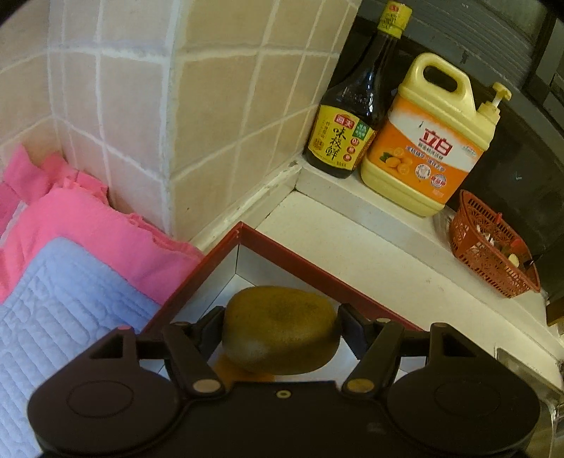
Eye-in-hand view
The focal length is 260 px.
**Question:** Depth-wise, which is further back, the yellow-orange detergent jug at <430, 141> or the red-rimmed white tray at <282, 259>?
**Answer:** the yellow-orange detergent jug

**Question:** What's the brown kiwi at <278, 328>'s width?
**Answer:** about 2.3 inches

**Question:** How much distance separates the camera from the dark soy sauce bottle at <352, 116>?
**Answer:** about 11.5 inches

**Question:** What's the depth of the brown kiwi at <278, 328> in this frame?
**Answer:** about 4.6 inches

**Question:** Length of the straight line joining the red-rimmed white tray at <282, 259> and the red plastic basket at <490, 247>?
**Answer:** about 12.0 inches

